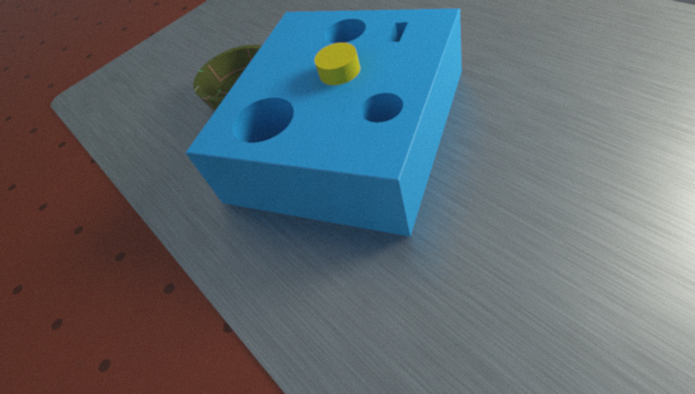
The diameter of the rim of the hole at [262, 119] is 1.4 inches.
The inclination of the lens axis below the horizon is 50 deg.
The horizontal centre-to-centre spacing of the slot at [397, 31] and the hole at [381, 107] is 2.6 inches.
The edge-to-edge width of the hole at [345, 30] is 1.0 inches.
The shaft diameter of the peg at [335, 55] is 0.9 inches.
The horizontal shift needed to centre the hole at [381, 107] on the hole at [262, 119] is 2.5 inches.
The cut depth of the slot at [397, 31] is 0.4 inches.
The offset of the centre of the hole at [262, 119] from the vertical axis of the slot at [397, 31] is 3.8 inches.
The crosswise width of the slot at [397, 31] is 0.3 inches.
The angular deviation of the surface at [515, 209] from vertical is 90 deg.
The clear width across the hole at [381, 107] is 0.9 inches.
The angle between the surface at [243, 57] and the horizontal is 77 deg.
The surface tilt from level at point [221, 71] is 76 deg.
